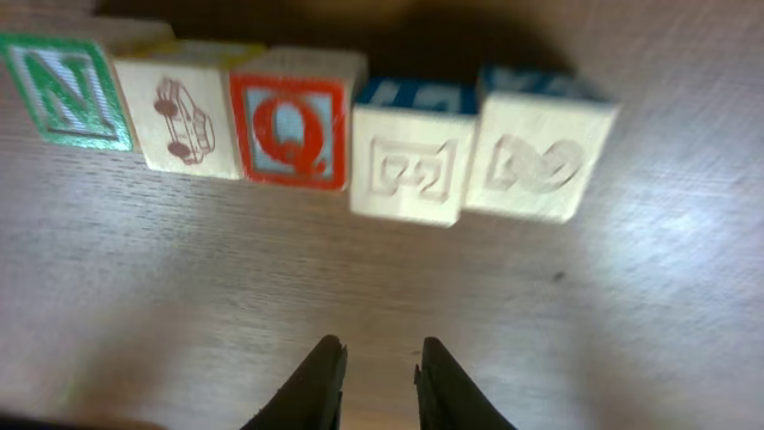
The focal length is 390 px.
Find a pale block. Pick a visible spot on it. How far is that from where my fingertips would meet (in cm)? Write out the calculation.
Where the fingertips would meet: at (377, 356), depth ≈ 9.5 cm
Pale block: at (547, 117), depth ≈ 8.6 cm
Forward = object depth − fingertip depth = 8.6 − 9.5 = -0.9 cm
Right of the fingertips ≈ 3.8 cm
Down from the fingertips ≈ -5.6 cm
Distance = √(forward² + right² + down²) = √((-0.9)² + 3.8² + (-5.6)²) = 6.8 cm
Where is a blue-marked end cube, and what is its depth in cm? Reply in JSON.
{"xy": [427, 96], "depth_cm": 10.0}
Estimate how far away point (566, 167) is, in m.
0.092
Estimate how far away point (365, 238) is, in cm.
15.1
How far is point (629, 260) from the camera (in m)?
0.139
